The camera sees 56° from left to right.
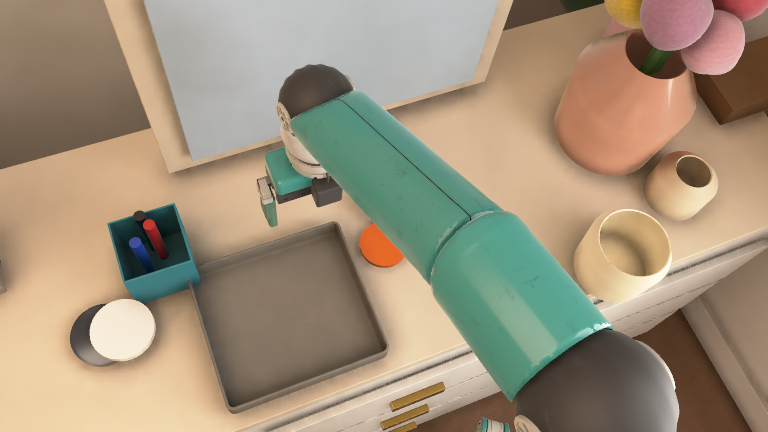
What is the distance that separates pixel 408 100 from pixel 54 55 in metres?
0.745

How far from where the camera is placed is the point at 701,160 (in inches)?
47.35

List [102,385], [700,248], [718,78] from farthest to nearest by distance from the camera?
[718,78]
[700,248]
[102,385]

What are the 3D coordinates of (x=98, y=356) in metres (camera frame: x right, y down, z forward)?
(-0.399, 0.197, 1.013)

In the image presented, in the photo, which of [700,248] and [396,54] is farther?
[700,248]

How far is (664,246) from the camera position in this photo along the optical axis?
111.2cm

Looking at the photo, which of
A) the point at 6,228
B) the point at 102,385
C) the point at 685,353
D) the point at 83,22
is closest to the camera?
the point at 102,385

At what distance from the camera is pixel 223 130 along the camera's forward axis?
106.7 centimetres

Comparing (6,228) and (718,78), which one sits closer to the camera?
(6,228)

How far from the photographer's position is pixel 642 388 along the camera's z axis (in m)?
0.441

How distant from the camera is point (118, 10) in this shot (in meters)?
0.809

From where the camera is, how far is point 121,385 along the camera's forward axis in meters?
1.020

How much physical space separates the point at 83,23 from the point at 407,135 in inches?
40.98

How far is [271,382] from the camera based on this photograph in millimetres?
1031

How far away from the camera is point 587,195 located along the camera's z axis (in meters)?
1.219

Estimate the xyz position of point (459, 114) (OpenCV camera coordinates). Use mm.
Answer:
(132, -178, 1267)

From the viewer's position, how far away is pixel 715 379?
1.909 meters

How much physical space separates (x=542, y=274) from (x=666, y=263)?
653 mm

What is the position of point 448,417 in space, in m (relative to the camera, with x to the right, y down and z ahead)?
(0.161, 0.503, 1.807)

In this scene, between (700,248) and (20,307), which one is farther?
(700,248)

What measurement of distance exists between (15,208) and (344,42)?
57.8 cm

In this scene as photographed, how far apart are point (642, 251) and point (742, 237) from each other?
19.4 cm

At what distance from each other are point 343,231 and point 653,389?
74.8cm
